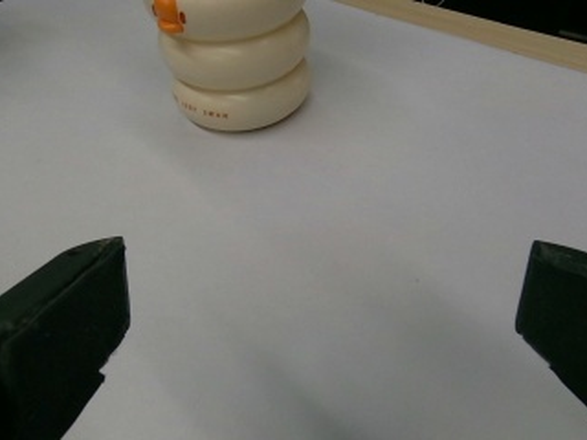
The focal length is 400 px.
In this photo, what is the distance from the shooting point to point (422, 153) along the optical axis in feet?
0.85

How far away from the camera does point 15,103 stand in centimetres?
32.9

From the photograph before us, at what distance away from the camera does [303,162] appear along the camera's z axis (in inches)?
10.21

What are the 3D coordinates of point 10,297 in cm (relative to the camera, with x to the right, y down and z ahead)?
(-4.7, 1.3, 6.4)

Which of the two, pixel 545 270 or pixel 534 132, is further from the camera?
pixel 534 132

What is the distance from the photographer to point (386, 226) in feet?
0.72

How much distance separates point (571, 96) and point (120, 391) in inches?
13.45

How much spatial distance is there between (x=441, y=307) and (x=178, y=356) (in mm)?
123

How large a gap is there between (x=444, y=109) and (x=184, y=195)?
7.56 inches

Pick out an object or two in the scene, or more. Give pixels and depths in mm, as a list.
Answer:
- holder (237, 63): 237 mm

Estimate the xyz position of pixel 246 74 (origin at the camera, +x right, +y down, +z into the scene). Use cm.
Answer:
(-2.9, -8.9, 24.3)

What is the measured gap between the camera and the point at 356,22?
0.39 meters

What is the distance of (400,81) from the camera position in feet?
1.03

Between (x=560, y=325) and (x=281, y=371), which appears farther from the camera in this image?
(x=281, y=371)

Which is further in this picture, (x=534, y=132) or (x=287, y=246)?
(x=534, y=132)

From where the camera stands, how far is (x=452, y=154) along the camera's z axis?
25.6cm

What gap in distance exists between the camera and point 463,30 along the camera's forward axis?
409 mm

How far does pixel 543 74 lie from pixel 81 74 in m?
0.39
